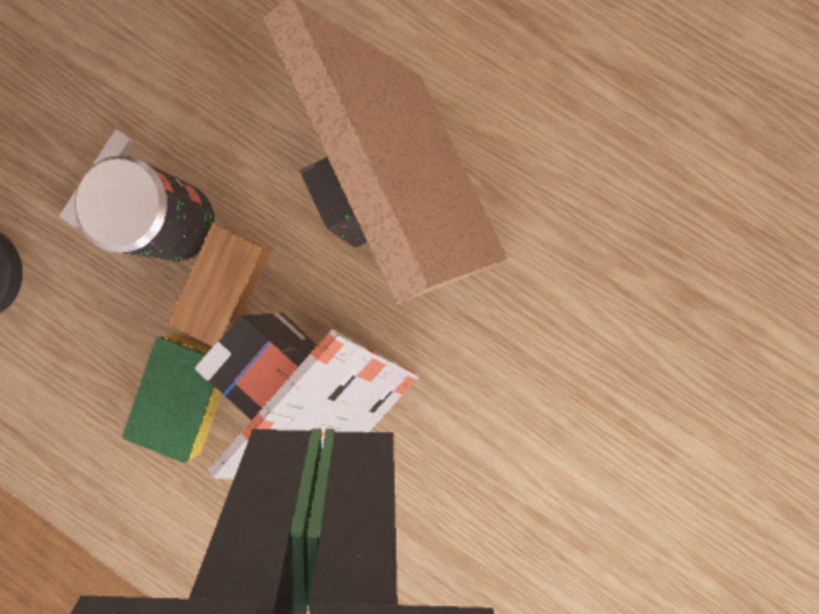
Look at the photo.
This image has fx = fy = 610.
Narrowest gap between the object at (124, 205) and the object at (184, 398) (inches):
2.7
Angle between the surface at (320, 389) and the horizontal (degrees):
65
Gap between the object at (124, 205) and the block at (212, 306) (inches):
0.2
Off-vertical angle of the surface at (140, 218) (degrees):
90
